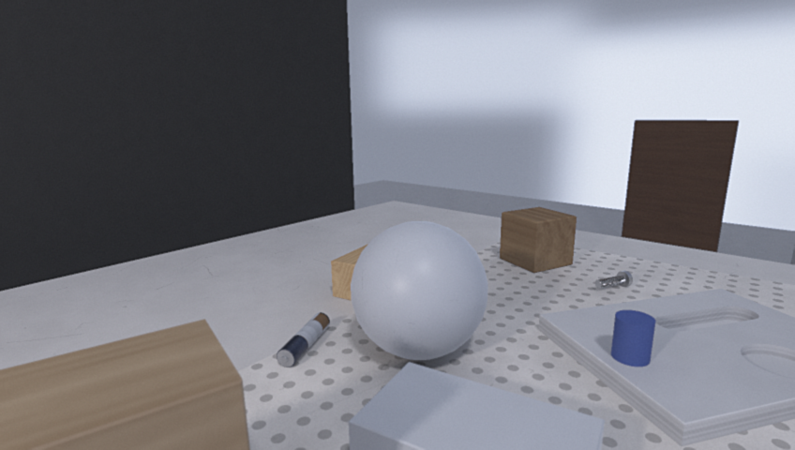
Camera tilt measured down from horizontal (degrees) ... 14
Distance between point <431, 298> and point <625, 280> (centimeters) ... 19.1
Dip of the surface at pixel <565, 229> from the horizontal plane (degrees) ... 90
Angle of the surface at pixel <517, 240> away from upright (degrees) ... 0
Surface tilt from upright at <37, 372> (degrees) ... 90
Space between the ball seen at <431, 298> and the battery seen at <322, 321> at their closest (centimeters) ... 2.8
